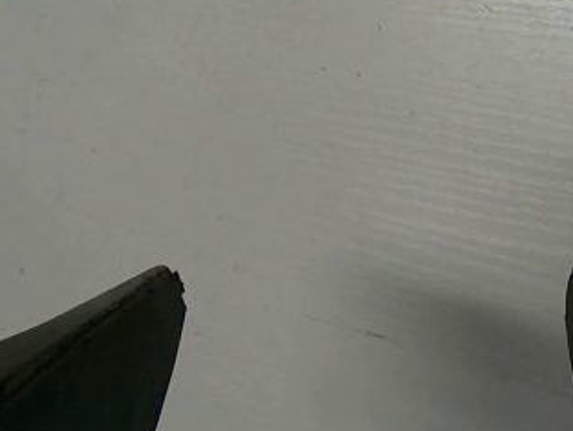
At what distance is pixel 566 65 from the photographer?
211mm

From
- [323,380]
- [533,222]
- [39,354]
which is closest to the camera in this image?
[39,354]

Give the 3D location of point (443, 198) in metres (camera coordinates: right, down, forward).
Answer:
(0.053, -0.006, 0.239)

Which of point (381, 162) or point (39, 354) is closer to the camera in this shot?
point (39, 354)

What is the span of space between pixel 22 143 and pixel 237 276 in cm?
11.6

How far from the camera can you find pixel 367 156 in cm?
25.0

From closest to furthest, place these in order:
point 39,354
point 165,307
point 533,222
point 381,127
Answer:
point 39,354, point 165,307, point 533,222, point 381,127

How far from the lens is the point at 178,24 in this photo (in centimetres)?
27.9

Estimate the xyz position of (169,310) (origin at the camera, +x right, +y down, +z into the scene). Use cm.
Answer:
(-2.2, 1.9, 14.7)

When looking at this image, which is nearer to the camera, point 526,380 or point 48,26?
point 526,380

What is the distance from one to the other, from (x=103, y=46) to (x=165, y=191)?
6.3 cm

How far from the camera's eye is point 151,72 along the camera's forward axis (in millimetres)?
289

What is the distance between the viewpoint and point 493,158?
0.748 ft

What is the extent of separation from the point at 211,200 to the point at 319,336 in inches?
2.63

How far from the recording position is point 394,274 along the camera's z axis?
25.3cm

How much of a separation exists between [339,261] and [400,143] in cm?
4.9

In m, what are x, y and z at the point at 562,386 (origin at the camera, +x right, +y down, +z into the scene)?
(0.092, 0.057, 0.229)

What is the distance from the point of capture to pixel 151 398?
13.7cm

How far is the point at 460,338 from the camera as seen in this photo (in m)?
0.245

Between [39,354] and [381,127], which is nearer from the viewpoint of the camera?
[39,354]

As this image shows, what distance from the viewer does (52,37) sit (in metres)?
0.311

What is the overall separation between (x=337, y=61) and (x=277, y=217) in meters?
0.062
